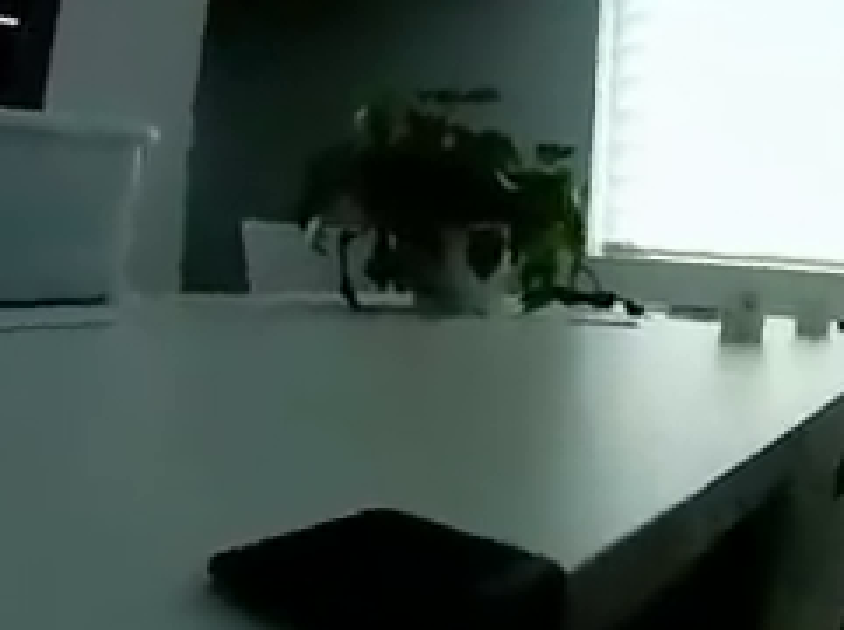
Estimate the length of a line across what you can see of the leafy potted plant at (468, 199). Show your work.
Real span: about 38.9 cm
Edge pixels: (302, 199), (579, 199)
Span in pixels = 579 - 302 = 277 px
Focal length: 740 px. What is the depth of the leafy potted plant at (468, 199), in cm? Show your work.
Distance from the camera = focal length * real span / span in pixels = 740 * 38.9 / 277 = 103.9 cm
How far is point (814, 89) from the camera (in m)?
2.166
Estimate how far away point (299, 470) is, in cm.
22.3
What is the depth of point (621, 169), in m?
2.572
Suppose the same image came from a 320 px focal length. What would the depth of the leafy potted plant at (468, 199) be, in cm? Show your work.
Distance from the camera = focal length * real span / span in pixels = 320 * 38.9 / 277 = 44.9 cm
